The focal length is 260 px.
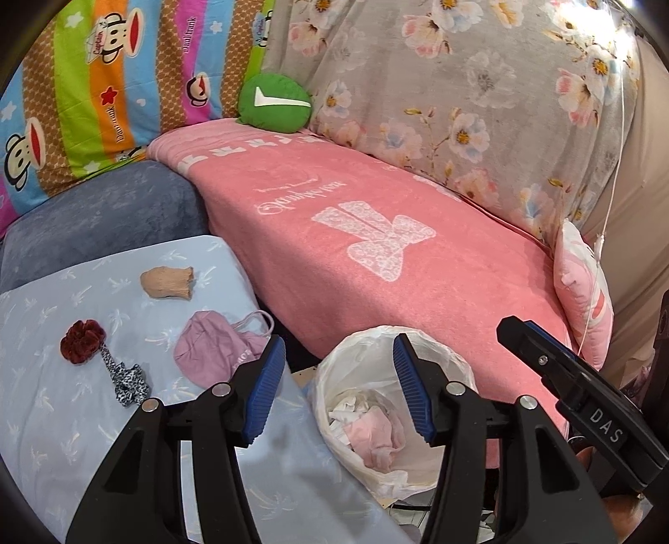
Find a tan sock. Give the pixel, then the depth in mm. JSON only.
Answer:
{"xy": [167, 283], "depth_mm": 325}

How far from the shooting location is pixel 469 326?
401 mm

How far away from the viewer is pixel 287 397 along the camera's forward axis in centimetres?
28.6

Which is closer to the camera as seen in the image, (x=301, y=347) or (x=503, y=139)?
(x=301, y=347)

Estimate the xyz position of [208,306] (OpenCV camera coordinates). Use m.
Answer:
(-0.201, 0.050, 0.353)

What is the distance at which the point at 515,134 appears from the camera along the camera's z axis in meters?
0.61

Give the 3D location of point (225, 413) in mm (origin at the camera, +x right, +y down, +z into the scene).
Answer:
(-38, 46, 70)

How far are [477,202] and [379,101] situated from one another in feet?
1.79

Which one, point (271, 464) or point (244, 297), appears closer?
point (271, 464)

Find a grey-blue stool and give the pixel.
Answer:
(105, 218)

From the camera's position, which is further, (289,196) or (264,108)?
(264,108)

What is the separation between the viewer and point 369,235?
521 millimetres

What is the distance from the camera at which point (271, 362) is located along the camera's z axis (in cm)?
10.2

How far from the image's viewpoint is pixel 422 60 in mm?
642

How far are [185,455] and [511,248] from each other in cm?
88.8

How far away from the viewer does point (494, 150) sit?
69.0 centimetres

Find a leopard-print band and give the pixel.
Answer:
(126, 381)

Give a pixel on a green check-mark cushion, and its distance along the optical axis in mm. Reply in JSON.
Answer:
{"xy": [274, 103], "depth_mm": 938}

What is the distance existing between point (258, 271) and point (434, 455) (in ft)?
1.68

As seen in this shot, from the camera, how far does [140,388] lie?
0.21 m

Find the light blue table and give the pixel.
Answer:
(63, 419)

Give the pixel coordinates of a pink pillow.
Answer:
(581, 293)

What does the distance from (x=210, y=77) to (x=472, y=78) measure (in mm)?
987
